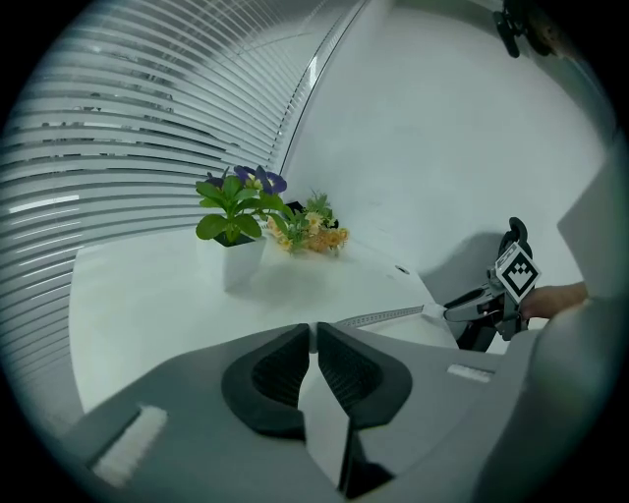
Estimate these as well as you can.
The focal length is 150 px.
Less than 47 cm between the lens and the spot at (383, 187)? no
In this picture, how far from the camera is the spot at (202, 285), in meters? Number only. 0.159
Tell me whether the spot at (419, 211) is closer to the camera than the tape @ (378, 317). no
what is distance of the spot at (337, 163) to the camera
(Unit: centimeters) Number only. 65.6
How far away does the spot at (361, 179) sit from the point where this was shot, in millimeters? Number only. 633
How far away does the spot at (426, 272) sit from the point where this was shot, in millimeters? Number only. 599
